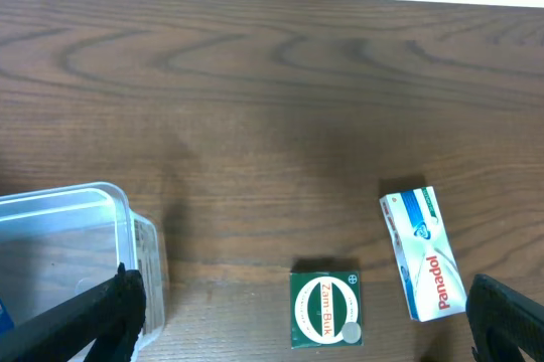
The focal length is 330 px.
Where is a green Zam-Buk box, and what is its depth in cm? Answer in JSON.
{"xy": [324, 292], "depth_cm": 29.0}
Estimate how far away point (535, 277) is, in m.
0.339
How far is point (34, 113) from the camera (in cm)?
33.7
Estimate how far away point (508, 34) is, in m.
0.424
